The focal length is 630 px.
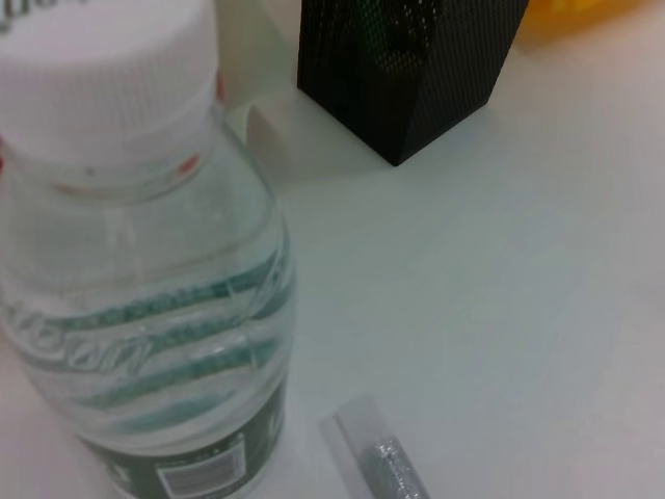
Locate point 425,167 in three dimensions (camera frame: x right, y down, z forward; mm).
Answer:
(47, -40, 299)

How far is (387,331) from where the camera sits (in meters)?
0.250

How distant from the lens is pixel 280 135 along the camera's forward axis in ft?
0.991

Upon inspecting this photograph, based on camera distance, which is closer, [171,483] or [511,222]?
[171,483]

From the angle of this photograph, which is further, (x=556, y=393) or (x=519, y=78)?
(x=519, y=78)

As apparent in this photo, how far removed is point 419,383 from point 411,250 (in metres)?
0.060

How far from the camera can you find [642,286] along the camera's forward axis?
273 millimetres

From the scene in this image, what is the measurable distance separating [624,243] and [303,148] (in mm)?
152

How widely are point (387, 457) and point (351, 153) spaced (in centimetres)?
14.2

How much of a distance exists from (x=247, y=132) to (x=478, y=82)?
11.0cm

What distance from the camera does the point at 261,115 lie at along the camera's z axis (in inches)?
12.12

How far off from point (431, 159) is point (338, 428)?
139mm

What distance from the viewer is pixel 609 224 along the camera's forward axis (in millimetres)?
291

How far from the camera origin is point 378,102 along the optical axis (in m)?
0.278

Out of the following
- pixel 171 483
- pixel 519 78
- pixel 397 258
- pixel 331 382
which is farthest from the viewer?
pixel 519 78

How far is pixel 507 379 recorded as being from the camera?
24.3cm

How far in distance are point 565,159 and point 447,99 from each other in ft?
0.238

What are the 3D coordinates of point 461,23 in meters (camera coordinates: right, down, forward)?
(0.052, -0.087, 0.242)

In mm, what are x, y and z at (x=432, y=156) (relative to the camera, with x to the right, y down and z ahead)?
(51, -46, 304)

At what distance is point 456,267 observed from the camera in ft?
0.884

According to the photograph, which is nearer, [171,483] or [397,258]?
[171,483]

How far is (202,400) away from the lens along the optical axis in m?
0.137

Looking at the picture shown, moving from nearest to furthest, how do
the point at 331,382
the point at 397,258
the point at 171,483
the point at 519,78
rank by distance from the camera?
the point at 171,483, the point at 331,382, the point at 397,258, the point at 519,78
